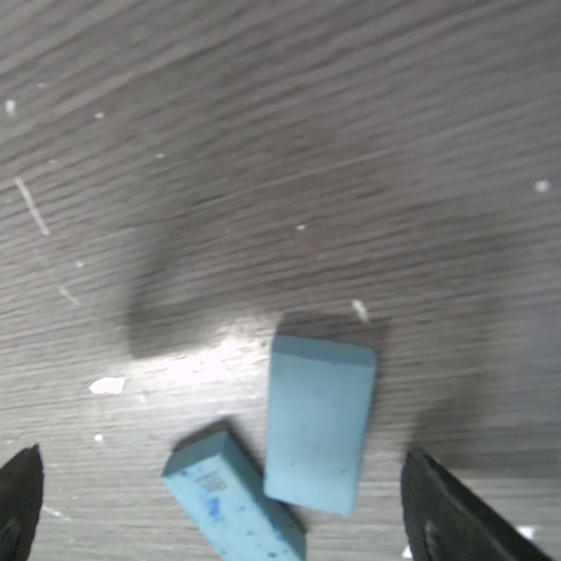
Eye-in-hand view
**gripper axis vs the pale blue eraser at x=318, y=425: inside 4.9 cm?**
yes

